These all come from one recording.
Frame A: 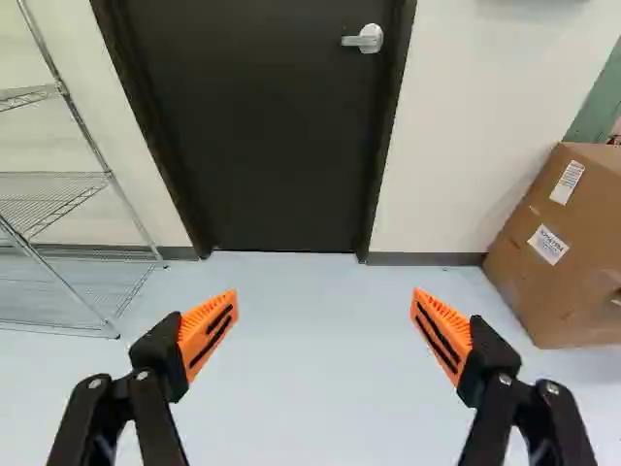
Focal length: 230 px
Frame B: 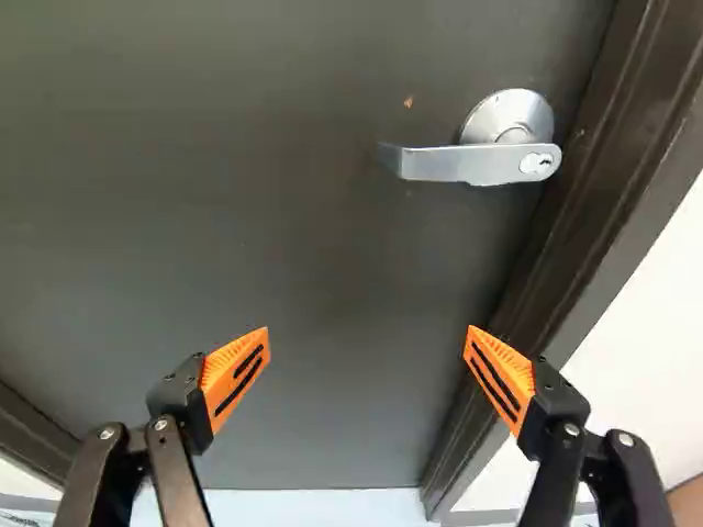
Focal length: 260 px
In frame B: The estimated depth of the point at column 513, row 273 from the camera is 337 millimetres.
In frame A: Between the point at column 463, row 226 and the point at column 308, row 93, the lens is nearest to the point at column 308, row 93.
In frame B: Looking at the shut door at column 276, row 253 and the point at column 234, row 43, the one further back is the shut door at column 276, row 253.
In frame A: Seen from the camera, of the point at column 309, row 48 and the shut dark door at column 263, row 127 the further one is the shut dark door at column 263, row 127.
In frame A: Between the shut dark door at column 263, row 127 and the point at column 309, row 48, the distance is 338 millimetres.
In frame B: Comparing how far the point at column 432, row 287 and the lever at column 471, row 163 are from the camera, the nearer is the lever at column 471, row 163.
